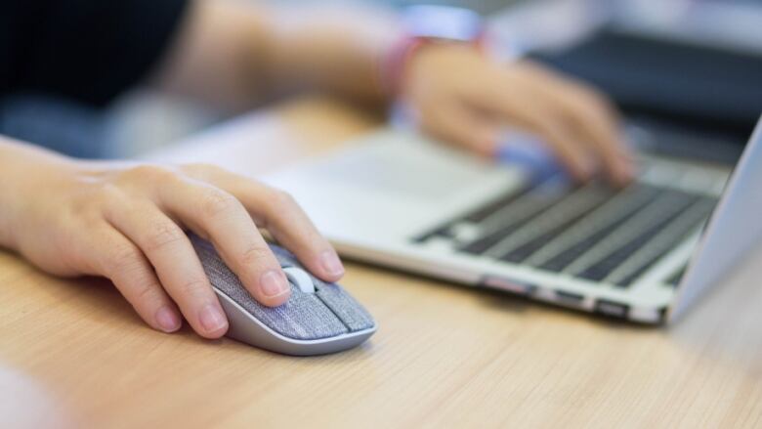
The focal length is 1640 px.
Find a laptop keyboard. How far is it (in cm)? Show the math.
Location: (582, 230)
Edge pixels: (418, 238), (702, 224)
Apparent size = √((702 − 418)² + (238 − 224)²) = 284 px
Real size ≈ 17.5 cm
Distance from the camera = focal length × real size ÷ apparent size = 1640 × 17.5 ÷ 284 = 101.1 cm
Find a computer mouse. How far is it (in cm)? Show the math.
Location: (293, 318)
Edge pixels: (201, 263), (369, 337)
Apparent size = √((369 − 201)² + (337 − 263)²) = 184 px
Real size ≈ 9.0 cm
Distance from the camera = focal length × real size ÷ apparent size = 1640 × 9.0 ÷ 184 = 80.2 cm
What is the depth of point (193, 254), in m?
0.808
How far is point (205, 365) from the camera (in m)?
0.792
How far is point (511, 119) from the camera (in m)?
1.194
